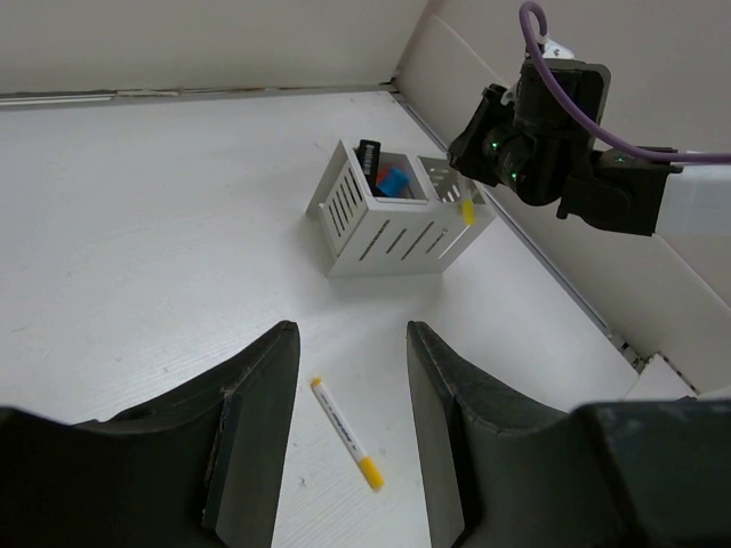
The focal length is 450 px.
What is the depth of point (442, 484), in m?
0.081
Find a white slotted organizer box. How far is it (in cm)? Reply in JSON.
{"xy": [415, 233], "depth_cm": 52.7}
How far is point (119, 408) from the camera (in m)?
0.378
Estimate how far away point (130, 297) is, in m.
0.436
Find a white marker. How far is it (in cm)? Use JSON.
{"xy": [367, 465], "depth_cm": 43.6}
